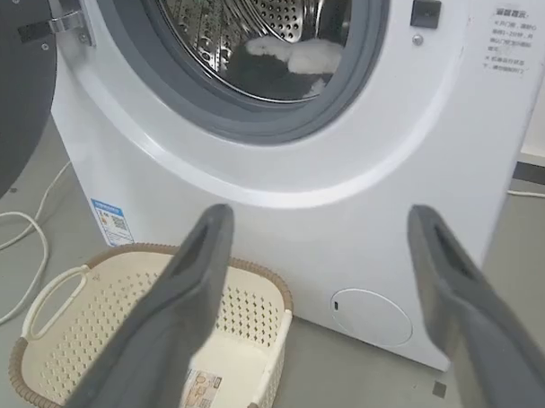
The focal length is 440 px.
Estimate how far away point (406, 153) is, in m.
0.423
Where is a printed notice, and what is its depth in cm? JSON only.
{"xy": [511, 27], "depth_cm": 32.0}
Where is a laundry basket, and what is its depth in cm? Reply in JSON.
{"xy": [235, 363], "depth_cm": 63.4}
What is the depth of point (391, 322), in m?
0.580
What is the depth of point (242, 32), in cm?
68.2
